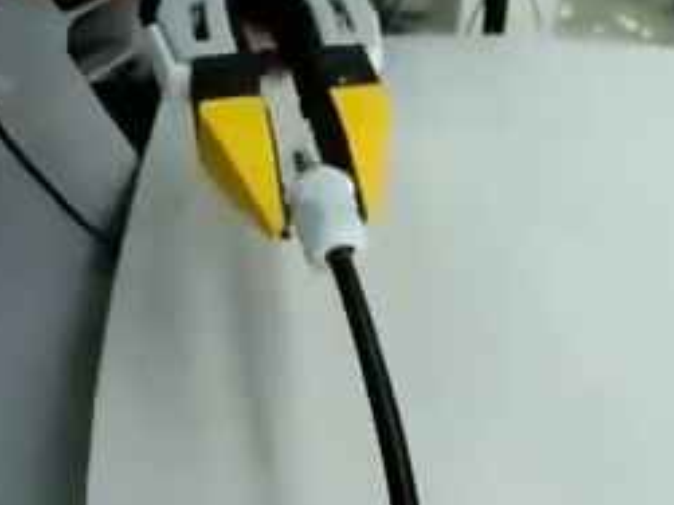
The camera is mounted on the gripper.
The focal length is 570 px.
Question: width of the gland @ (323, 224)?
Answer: about 2 cm

